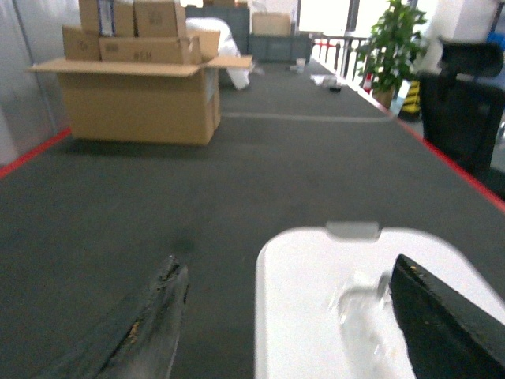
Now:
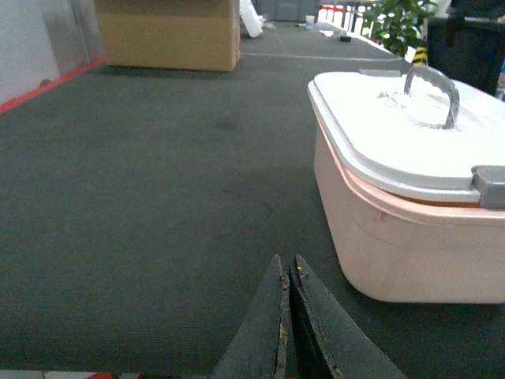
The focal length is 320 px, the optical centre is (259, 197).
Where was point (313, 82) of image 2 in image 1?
[262, 256]
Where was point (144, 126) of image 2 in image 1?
[86, 247]
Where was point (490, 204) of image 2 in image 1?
out of view
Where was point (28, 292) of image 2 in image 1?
out of view
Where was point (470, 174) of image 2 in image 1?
out of view
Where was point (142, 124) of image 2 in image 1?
[85, 243]
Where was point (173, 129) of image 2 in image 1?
[119, 252]
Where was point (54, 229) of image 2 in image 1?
out of view
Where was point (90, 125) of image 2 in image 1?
[22, 247]
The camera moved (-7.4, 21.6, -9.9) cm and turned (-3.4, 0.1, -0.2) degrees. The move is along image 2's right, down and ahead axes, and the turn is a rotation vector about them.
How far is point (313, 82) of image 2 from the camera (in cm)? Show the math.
In image 1: (262, 256)
Lens distortion: small
Corrected for the turn = (262, 256) rotated by (3.4, -0.1, 0.2) degrees = (261, 237)
Disparity in y = 237 - 82 = 155 px
Pixels from centre = 237 - 197 = 40 px
Depth = (focal length * move down - pixels from centre * move ahead) / disparity = (320 * 21.6 - 40 * (-9.9)) / 155 = (6912 - (-396)) / 155 = 7308 / 155 = 47.1 cm
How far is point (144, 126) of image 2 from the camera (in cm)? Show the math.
In image 1: (86, 247)
Lens distortion: small
Corrected for the turn = (86, 247) rotated by (3.4, -0.1, 0.2) degrees = (86, 227)
Disparity in y = 227 - 126 = 101 px
Pixels from centre = 227 - 197 = 30 px
Depth = (focal length * move down - pixels from centre * move ahead) / disparity = (320 * 21.6 - 30 * (-9.9)) / 101 = (6912 - (-297)) / 101 = 7209 / 101 = 71.4 cm
